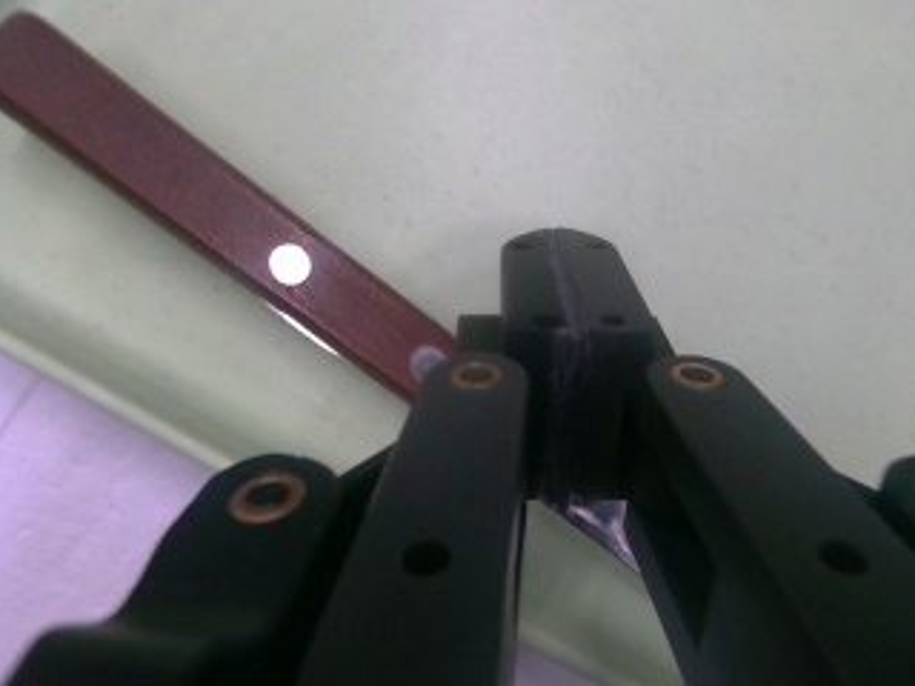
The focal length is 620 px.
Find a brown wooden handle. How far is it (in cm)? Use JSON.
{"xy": [201, 215], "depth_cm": 10.4}
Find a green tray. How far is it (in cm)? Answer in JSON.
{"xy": [830, 147], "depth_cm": 11.7}
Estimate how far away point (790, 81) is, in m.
0.118
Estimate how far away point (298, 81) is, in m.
0.113
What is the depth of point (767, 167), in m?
0.116
